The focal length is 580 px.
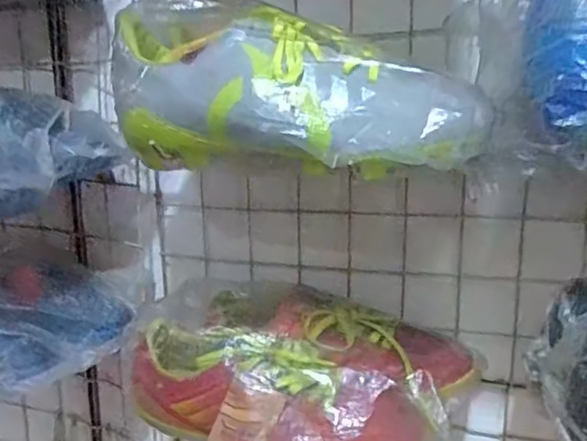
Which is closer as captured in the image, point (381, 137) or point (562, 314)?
point (381, 137)

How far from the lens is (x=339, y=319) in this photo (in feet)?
1.496

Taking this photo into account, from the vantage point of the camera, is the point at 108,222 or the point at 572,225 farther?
the point at 108,222

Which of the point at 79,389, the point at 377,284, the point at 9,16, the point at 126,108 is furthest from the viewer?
the point at 79,389

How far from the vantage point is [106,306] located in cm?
53.3

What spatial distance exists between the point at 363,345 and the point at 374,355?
0.036 feet

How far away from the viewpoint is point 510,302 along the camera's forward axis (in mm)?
508

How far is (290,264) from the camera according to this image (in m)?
0.558

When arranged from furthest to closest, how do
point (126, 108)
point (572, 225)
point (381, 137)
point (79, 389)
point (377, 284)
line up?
point (79, 389), point (377, 284), point (572, 225), point (126, 108), point (381, 137)

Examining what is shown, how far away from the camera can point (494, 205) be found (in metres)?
0.498

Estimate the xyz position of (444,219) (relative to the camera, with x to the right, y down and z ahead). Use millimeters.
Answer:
(132, -1, 511)

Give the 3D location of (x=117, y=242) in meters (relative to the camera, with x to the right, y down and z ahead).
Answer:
(-0.178, 0.023, 0.574)

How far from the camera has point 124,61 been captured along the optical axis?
0.376 m

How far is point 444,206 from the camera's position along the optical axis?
1.664 feet

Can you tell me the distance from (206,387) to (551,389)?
0.768 feet

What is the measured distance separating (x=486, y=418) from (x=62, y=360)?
1.279 feet

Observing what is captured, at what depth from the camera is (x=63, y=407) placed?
2.260 feet

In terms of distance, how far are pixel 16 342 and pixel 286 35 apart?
31.8 cm

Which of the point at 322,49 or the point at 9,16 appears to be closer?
the point at 322,49

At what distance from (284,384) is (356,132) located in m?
0.183

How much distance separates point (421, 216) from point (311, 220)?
3.97 inches

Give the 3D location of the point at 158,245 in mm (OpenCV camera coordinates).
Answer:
(-143, 26, 603)

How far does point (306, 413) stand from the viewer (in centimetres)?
39.4
